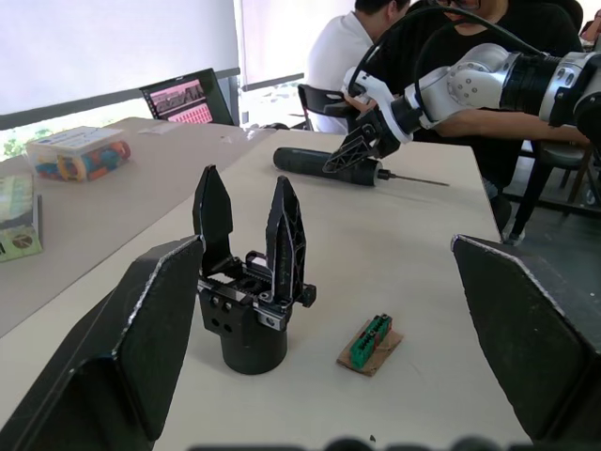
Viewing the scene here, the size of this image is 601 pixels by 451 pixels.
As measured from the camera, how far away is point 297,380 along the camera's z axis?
0.257m

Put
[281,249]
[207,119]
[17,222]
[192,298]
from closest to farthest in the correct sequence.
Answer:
[192,298] → [281,249] → [17,222] → [207,119]

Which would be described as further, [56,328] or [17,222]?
[17,222]

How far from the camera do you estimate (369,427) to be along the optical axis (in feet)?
0.742

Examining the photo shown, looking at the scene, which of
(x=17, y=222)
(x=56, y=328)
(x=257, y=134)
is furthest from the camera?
(x=257, y=134)

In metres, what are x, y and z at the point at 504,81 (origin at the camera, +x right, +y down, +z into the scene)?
(0.201, -0.142, 0.361)

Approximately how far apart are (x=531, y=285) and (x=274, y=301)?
171 millimetres

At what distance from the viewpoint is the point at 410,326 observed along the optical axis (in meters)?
0.299

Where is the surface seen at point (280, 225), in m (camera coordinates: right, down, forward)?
(-0.011, 0.000, 0.208)

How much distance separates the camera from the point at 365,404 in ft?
0.787

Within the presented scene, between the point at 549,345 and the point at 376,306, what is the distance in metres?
0.262

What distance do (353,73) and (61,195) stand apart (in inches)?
17.21

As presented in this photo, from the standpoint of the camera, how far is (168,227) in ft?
1.448

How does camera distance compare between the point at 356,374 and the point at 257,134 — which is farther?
the point at 257,134

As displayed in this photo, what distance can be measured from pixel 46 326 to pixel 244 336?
0.191m

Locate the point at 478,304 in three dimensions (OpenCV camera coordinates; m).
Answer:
(0.042, 0.019, 0.088)

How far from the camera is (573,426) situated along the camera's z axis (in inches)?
2.41

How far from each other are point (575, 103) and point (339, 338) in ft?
0.977

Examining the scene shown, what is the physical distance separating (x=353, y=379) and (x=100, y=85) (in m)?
0.969

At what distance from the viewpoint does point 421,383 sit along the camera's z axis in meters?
0.252

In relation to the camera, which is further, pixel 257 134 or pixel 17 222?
pixel 257 134

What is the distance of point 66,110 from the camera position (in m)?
0.842

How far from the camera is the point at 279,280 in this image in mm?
222
